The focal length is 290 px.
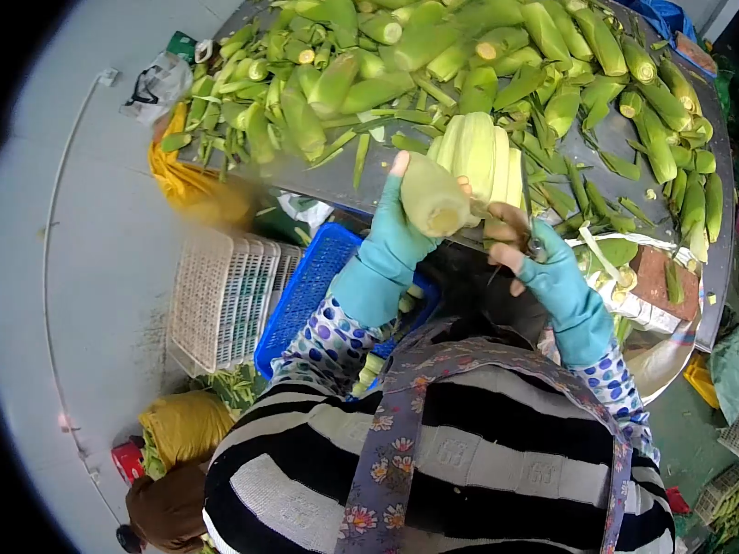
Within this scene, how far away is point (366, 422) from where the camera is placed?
178 mm

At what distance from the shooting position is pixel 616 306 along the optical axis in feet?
1.433

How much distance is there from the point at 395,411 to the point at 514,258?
204 mm

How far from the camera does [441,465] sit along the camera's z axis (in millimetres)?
140

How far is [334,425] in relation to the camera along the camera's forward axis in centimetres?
17.7

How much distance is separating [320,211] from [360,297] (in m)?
1.124

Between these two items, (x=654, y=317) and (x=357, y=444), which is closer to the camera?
(x=357, y=444)

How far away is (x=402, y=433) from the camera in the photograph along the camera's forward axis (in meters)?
0.163

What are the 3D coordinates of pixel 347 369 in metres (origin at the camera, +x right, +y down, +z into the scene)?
(-0.030, 0.118, 0.355)

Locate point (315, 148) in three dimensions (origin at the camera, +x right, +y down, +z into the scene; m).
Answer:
(-0.145, -0.322, 0.662)

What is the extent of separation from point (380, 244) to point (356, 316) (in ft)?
0.300

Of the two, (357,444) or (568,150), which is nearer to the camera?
(357,444)

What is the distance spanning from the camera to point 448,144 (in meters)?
0.454

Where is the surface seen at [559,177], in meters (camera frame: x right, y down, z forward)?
(0.407, -0.223, 0.490)

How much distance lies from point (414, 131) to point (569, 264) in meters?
0.482

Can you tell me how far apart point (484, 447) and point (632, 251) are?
0.533m

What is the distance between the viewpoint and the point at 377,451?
0.500ft

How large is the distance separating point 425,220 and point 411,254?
0.069m

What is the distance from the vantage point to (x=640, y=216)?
1.304 feet

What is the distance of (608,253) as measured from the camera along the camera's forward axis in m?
0.398
